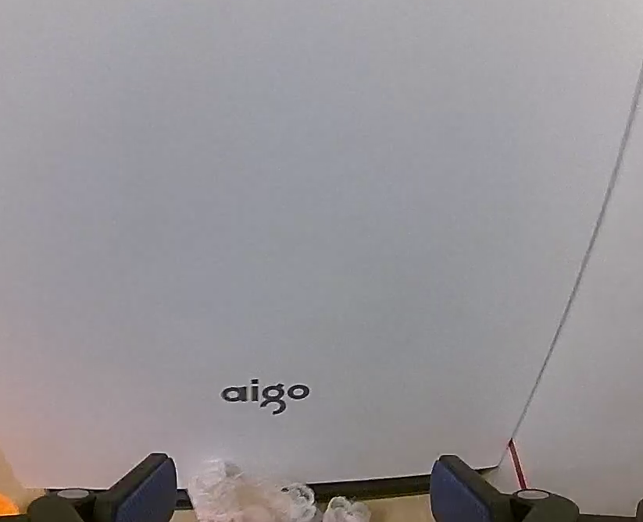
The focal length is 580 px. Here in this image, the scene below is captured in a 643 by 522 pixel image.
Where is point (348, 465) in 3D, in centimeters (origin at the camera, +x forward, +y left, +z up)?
(23.7, -1.2, -8.7)

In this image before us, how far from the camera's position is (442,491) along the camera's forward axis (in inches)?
4.41

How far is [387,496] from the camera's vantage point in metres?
0.245

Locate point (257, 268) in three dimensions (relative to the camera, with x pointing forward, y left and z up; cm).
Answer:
(17.4, 1.9, -0.2)

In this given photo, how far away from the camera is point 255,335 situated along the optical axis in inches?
7.44

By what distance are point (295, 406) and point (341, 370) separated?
2.4 cm

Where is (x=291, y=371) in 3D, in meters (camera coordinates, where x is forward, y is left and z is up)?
(0.201, 0.010, -0.039)

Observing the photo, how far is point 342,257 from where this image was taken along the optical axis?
6.94 inches

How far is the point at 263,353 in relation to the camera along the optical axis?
195mm

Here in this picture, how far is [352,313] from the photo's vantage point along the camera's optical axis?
0.190 metres

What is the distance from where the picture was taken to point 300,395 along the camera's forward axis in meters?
0.209

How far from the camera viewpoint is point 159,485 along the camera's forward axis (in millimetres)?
108

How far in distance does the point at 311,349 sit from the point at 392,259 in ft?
0.141

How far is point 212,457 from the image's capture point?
0.221 metres
